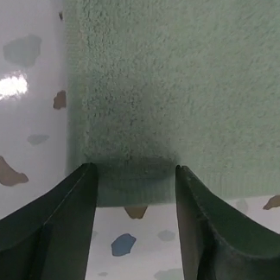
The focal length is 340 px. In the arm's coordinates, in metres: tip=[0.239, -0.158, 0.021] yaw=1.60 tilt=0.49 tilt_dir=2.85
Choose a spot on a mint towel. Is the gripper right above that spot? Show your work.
Mint towel: at (243, 35)
Spot straight below the gripper: (132, 162)
Offset right in the picture ≈ 0.048 m
Offset up in the picture ≈ 0.058 m
Picture right, in the arm's axes = (cos(yaw), sin(yaw)) = (cos(1.60), sin(1.60)) = (-0.029, 1.000)
Picture up, in the arm's axes = (-sin(yaw), cos(yaw)) = (-1.000, -0.029)
Move = offset right × picture right + offset up × picture up = 0.048 × (-0.029, 1.000) + 0.058 × (-1.000, -0.029) = (-0.059, 0.046) m
Goal = tip + move = (0.239, -0.158) + (-0.059, 0.046) = (0.180, -0.112) m
Length of the move = √((-0.059)² + 0.046²) = 0.075 m
Lined up (within 0.02 m)? 0.075 ≥ 0.02, so no
